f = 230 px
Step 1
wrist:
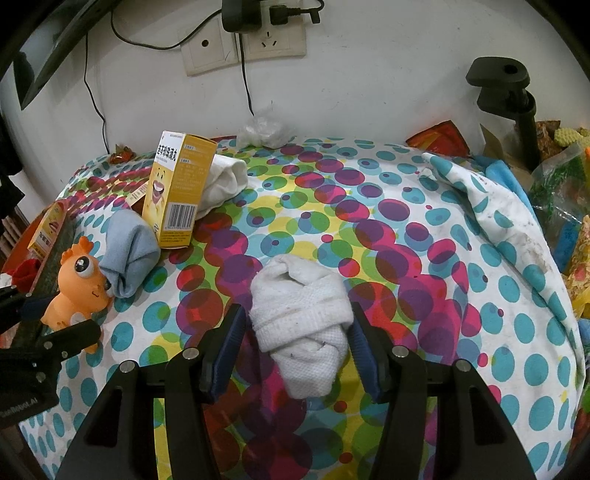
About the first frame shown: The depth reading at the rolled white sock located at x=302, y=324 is 3.6 in.
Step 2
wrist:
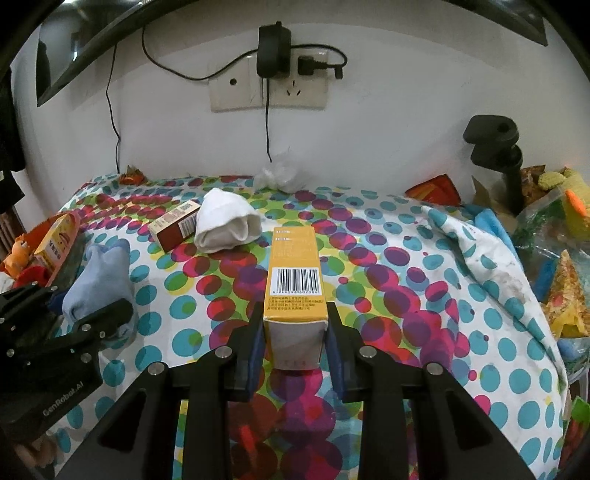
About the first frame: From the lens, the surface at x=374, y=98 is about 8.7 in away.
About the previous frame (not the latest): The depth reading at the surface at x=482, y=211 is 5.6 in.
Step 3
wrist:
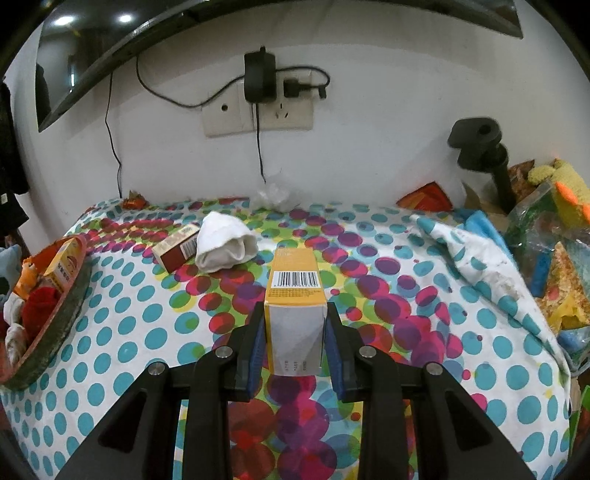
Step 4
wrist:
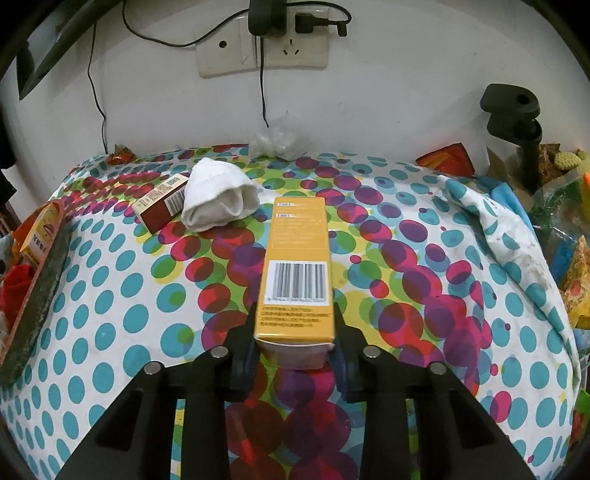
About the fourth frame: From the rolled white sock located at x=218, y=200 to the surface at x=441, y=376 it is 6.9 in.
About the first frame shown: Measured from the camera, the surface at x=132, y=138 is 12.7 in away.
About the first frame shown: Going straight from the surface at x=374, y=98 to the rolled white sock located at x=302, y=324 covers 10.7 in.
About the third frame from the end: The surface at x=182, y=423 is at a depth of 3.9 in.
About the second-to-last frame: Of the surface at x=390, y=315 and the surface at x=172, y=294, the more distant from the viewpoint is the surface at x=172, y=294.
